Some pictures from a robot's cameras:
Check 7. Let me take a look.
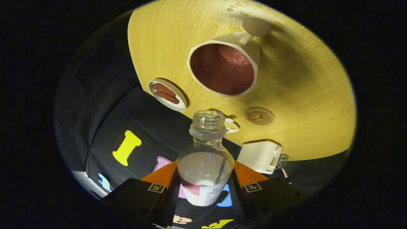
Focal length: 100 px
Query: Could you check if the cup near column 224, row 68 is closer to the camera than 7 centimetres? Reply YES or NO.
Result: NO
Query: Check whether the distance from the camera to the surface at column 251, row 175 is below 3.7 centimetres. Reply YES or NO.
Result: NO
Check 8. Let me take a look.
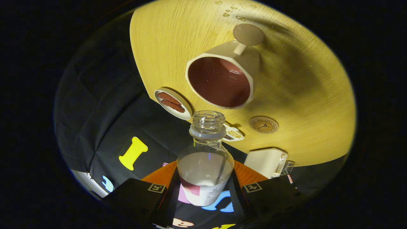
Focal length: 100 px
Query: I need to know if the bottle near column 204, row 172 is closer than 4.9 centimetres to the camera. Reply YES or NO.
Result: NO
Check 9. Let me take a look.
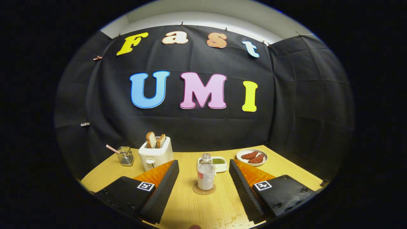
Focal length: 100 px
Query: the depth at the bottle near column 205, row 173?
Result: ~26.9 centimetres
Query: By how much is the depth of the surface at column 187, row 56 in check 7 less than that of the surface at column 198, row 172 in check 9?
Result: 6.8 centimetres
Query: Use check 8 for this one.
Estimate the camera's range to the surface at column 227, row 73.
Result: ~17.9 centimetres
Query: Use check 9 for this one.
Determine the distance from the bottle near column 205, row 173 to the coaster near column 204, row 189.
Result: ~11.0 centimetres
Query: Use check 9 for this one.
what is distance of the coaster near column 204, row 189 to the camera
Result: ~29.2 centimetres
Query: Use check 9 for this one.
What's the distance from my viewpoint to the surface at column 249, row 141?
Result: ~89.8 centimetres
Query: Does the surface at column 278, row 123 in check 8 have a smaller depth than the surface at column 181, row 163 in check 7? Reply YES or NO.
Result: NO
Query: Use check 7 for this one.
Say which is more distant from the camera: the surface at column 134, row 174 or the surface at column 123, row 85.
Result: The surface at column 123, row 85
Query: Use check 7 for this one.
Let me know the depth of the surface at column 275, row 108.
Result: ~23.5 centimetres
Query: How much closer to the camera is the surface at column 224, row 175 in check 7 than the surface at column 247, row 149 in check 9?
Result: 55.0 centimetres
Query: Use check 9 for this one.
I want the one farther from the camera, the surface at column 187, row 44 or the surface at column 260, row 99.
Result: The surface at column 260, row 99
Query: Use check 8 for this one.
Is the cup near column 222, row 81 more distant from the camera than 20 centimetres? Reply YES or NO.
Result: NO
